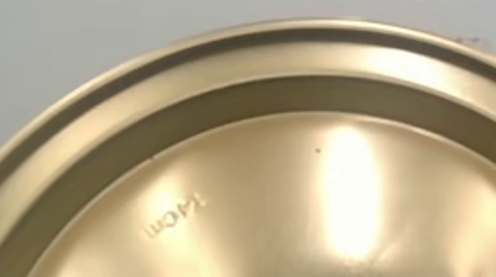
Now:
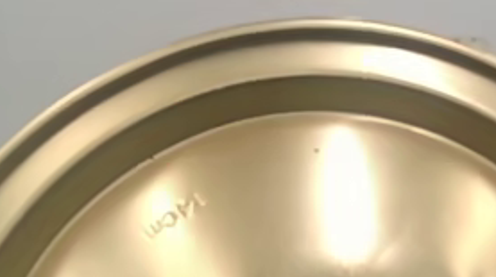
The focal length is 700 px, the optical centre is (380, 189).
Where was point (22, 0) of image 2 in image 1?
[72, 51]
